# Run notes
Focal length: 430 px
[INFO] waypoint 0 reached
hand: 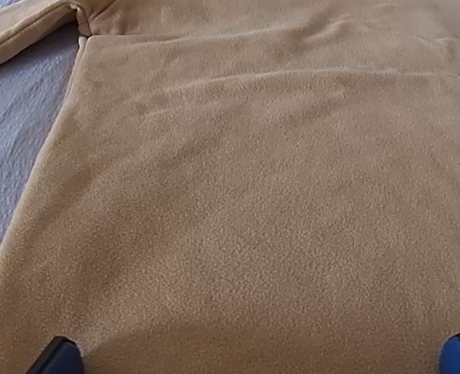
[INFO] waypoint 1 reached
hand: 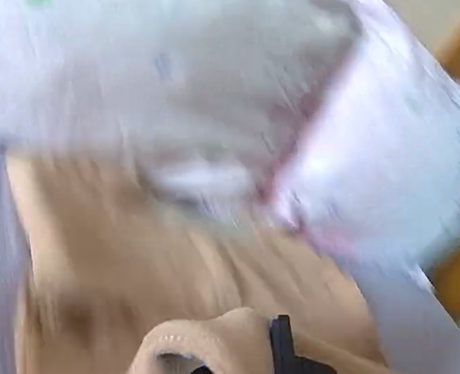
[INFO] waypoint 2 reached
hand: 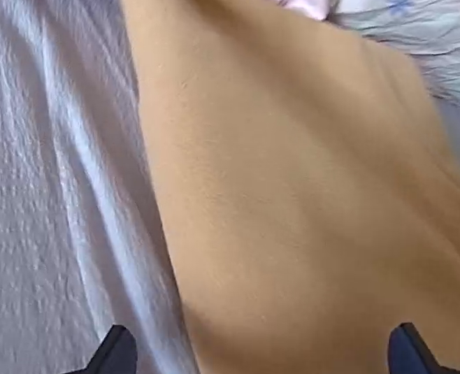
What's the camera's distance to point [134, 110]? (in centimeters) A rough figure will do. 19 cm
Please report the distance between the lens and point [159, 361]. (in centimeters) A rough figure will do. 13 cm
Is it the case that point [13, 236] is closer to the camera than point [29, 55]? yes
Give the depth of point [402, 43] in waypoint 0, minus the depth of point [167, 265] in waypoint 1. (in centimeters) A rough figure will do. -14 cm
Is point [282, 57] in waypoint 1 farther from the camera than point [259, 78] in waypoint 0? yes
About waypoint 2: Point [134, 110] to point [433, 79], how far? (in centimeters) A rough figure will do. 37 cm
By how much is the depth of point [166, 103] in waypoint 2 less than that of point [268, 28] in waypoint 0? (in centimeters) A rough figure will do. 7 cm
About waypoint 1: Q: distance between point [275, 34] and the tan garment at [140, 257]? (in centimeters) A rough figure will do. 27 cm
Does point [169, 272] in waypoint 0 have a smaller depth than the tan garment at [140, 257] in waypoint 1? yes
